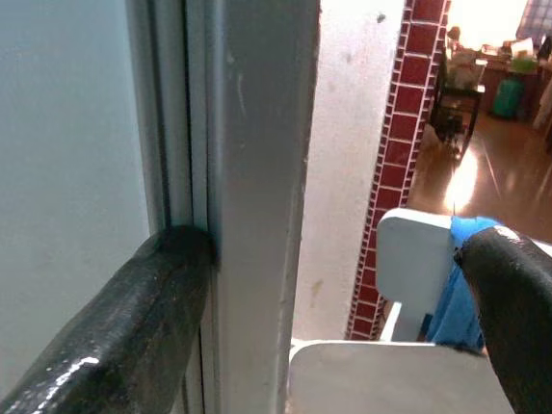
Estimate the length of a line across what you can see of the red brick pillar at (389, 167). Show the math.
Physical size ≈ 7.6 cm
Opposite edges: (375, 165), (413, 172)
Size in pixels = √((413 - 375)² + (172 - 165)²) = 39 px
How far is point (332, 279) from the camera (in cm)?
96.1
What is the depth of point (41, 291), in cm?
10.6
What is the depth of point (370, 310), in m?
0.931
